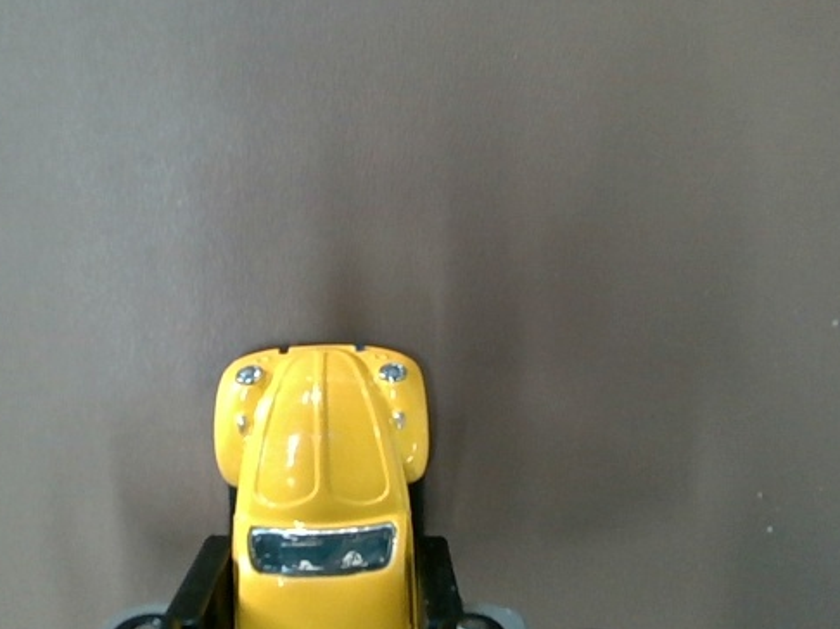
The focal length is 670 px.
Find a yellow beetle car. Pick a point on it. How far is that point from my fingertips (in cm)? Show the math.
Where the fingertips would meet: at (324, 571), depth ≈ 16.4 cm
Yellow beetle car: at (320, 424), depth ≈ 13.8 cm
Forward = object depth − fingertip depth = 13.8 − 16.4 = -2.6 cm
Right of the fingertips ≈ 0.1 cm
Down from the fingertips ≈ -4.1 cm
Total distance = √(forward² + right² + down²) = √((-2.6)² + 0.1² + (-4.1)²) = 4.9 cm
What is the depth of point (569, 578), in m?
0.171
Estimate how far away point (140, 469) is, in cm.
16.2
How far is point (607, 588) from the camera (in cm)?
17.2
